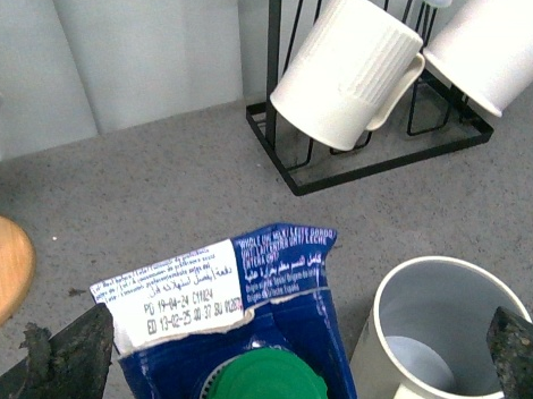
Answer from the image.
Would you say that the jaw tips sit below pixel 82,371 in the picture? no
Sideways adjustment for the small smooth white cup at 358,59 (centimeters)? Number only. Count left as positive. -6.5
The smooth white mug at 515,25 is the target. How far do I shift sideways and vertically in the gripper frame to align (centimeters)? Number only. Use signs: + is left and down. (-19.4, -3.6)
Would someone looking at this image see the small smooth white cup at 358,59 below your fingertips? no
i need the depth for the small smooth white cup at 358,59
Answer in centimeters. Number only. 31.9
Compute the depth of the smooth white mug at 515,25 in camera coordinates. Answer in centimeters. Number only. 34.8
